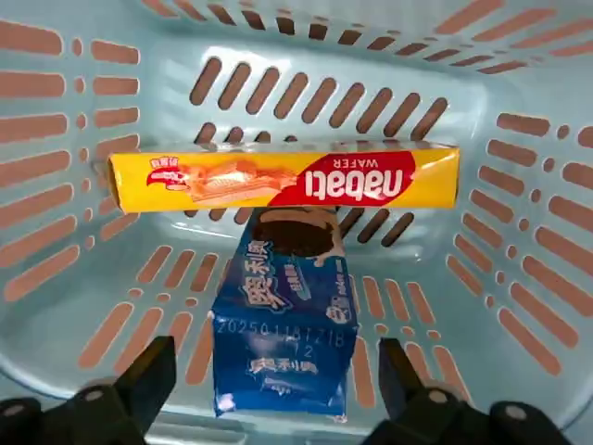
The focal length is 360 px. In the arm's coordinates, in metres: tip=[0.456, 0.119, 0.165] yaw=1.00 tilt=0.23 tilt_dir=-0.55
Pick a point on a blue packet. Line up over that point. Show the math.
Blue packet: at (283, 335)
Going straight down, the gripper lands at: (279, 344)
Error right in the image ≈ 0.003 m
Error up in the image ≈ 0.012 m
Image right, in the arm's axes = (cos(yaw), sin(yaw)) = (cos(1.00), sin(1.00)) = (0.540, 0.841)
Image up, in the arm's axes = (-sin(yaw), cos(yaw)) = (-0.841, 0.540)
Move = error right × image right + error up × image up = 0.003 × (0.540, 0.841) + 0.012 × (-0.841, 0.540) = (-0.008, 0.009) m
Goal = tip + move = (0.456, 0.119) + (-0.008, 0.009) = (0.448, 0.128) m
Length of the move = √((-0.008)² + 0.009²) = 0.012 m
Lined up already (within 0.02 m)? 0.012 < 0.02, so yes
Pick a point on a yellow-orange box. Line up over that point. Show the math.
Yellow-orange box: at (283, 179)
Going straight down, the gripper lands at: (279, 344)
Error right in the image ≈ 0.000 m
Error up in the image ≈ 0.058 m
Image right, in the arm's axes = (cos(yaw), sin(yaw)) = (cos(1.00), sin(1.00)) = (0.540, 0.841)
Image up, in the arm's axes = (-sin(yaw), cos(yaw)) = (-0.841, 0.540)
Move = error right × image right + error up × image up = 0.000 × (0.540, 0.841) + 0.058 × (-0.841, 0.540) = (-0.049, 0.031) m
Goal = tip + move = (0.456, 0.119) + (-0.049, 0.031) = (0.407, 0.150) m
Length of the move = √((-0.049)² + 0.031²) = 0.058 m
Lined up already (within 0.02 m)? 0.058 ≥ 0.02, so no
